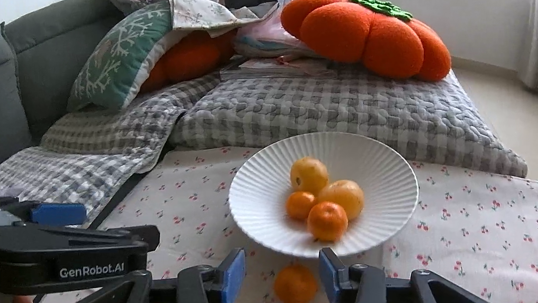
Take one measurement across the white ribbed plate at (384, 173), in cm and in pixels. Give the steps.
True span: about 20.9 cm
Edges: (228, 203), (418, 187)
Span in the image = sqrt((418 - 228)^2 + (203 - 187)^2) = 191 px
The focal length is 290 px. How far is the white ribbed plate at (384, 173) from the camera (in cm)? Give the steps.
Depth = focal length * true span / span in the image = 290 * 20.9 / 191 = 31.7 cm
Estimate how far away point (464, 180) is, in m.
0.340
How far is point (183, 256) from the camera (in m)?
0.312
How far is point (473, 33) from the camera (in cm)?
161.6
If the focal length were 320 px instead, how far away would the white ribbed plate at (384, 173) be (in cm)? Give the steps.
Depth = focal length * true span / span in the image = 320 * 20.9 / 191 = 35.0 cm
